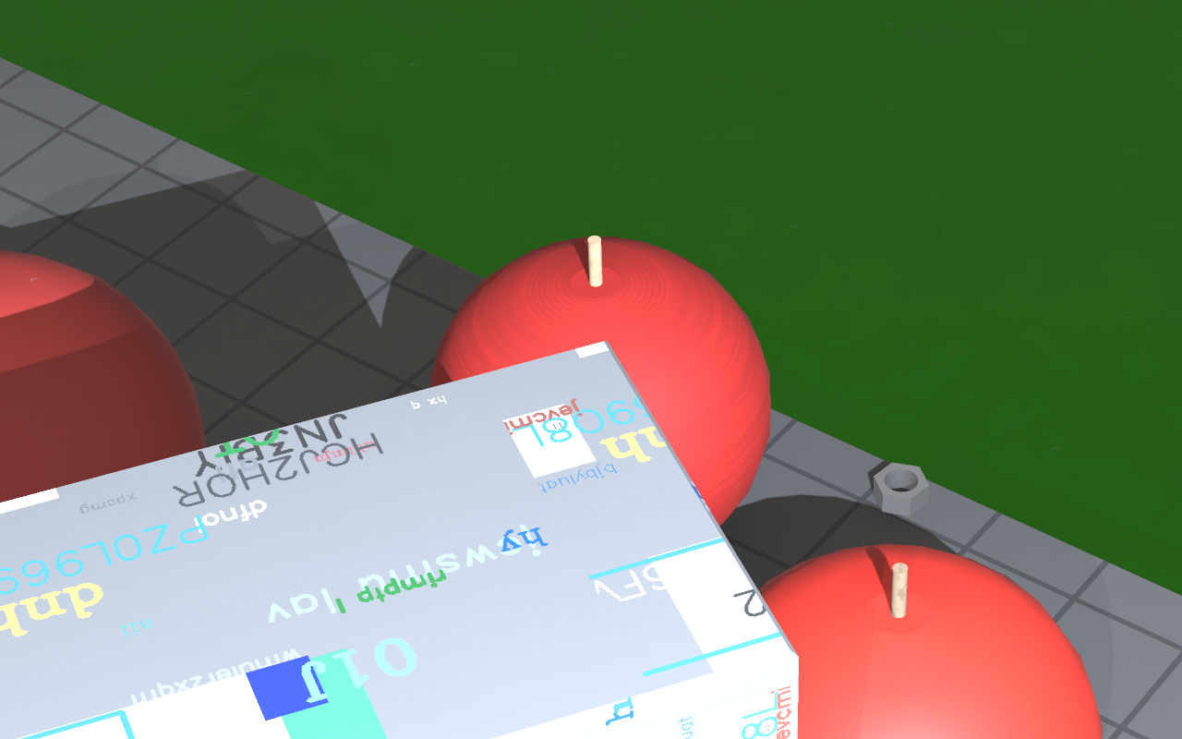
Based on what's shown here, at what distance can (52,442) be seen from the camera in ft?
1.902

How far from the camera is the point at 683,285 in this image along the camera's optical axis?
0.618 meters

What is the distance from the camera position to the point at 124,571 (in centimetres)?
40.8

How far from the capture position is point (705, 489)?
0.613 m

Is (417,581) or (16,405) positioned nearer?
(417,581)

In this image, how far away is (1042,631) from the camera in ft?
1.793

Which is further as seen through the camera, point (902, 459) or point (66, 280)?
point (902, 459)

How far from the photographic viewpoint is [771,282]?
2.155 meters

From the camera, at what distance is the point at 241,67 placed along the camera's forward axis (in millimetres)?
2357

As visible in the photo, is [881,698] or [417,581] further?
[881,698]

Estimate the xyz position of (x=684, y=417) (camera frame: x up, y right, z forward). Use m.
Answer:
(-0.009, 0.017, 0.605)

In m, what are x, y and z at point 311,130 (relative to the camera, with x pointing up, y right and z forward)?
(0.167, -0.195, 2.297)

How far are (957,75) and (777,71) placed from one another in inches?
5.01

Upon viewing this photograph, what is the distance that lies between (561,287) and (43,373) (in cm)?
9.8

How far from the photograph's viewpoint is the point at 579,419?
0.427 metres

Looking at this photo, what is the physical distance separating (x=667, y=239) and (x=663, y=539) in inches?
70.35

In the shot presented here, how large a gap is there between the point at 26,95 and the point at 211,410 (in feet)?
0.412
